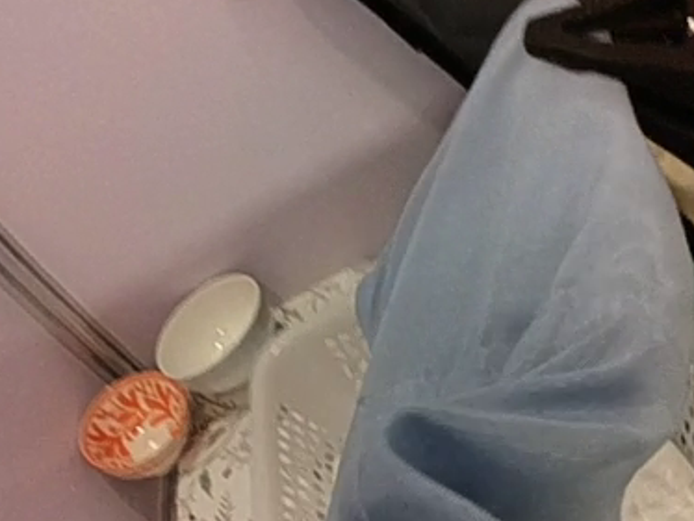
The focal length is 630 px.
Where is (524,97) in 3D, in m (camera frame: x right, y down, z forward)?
(0.060, -0.056, 0.206)

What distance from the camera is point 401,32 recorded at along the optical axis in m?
0.40

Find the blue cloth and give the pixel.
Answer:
(537, 395)

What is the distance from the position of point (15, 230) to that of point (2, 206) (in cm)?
2.7

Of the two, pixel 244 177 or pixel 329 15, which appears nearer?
pixel 329 15

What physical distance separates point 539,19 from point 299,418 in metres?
0.29

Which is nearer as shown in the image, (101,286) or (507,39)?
(507,39)

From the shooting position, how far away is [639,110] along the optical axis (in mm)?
204

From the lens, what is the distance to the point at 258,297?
1.820 ft

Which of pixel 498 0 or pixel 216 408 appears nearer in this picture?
pixel 498 0

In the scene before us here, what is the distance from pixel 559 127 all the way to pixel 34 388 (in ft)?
1.68

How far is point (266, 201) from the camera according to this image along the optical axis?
1.903 ft

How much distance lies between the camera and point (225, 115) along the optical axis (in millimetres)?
526

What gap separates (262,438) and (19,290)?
0.33 metres

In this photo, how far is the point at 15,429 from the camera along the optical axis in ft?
1.56

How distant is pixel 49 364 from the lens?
1.834 ft

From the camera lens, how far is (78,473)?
51.7cm

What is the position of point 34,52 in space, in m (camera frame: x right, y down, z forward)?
(-0.259, -0.170, 0.461)
